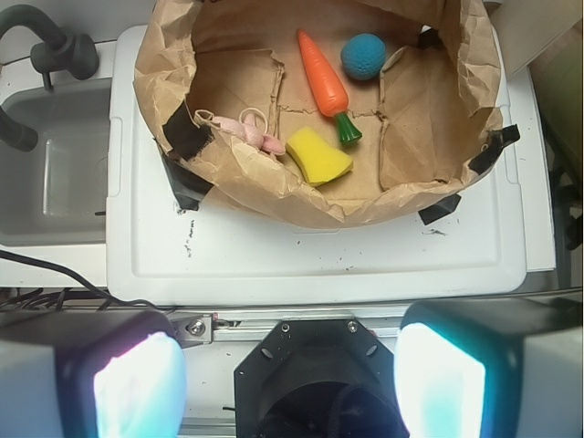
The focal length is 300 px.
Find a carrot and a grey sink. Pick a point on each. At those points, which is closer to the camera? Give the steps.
Carrot: at (324, 80), depth ~ 27.8 cm
Grey sink: at (55, 174), depth ~ 36.0 cm
Depths: 27.8 < 36.0
Answer: carrot
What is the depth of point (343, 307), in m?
0.283
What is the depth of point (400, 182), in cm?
28.7
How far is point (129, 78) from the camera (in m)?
0.309
